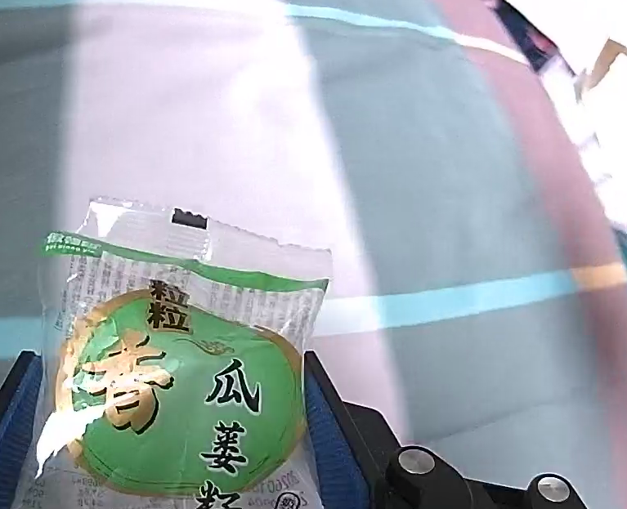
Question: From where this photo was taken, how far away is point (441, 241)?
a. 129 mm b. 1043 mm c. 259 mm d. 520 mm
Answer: c

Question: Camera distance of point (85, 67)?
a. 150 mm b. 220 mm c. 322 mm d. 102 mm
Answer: b

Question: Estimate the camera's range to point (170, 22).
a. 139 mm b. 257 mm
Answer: b

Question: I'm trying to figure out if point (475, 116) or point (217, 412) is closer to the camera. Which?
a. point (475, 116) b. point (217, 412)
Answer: b

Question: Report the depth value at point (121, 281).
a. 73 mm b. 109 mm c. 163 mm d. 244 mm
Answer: b

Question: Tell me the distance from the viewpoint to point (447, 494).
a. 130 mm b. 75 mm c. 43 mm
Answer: b

